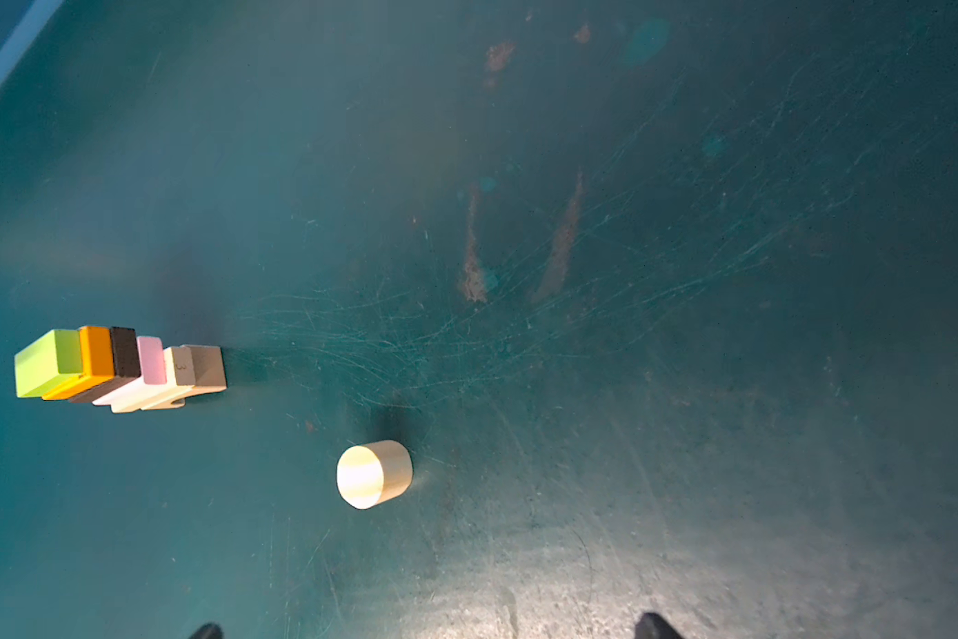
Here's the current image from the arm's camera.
Side to side, the width of the tan short cylinder is about 2.9 centimeters.
Looking through the camera, the lime green brick at (47, 364) is about 25.6 centimeters away.
At its longest, the tan short cylinder measures roughly 4.1 centimeters.
The Euclidean distance from the tan short cylinder at (378, 464) to the lime green brick at (47, 364) measures 19.2 centimeters.
The range from the camera to the tan short cylinder is 23.7 centimeters.
